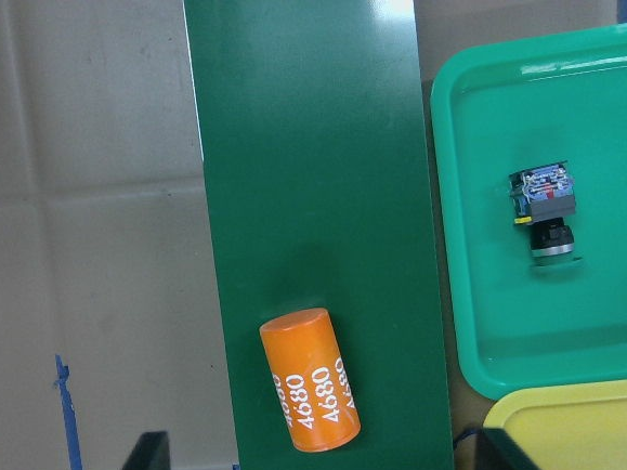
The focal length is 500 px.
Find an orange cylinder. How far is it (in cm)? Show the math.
Pixel: (308, 370)
Opposite edges: (290, 313), (331, 448)
Size in pixels = sqrt((331 - 290)^2 + (448 - 313)^2) = 141 px
Actual size ≈ 8.8 cm
Distance from the camera = focal length * actual size / size in pixels = 500 * 8.8 / 141 = 31.2 cm
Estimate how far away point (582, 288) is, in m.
0.39
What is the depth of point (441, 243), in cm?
39.4
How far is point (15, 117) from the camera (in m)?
0.41
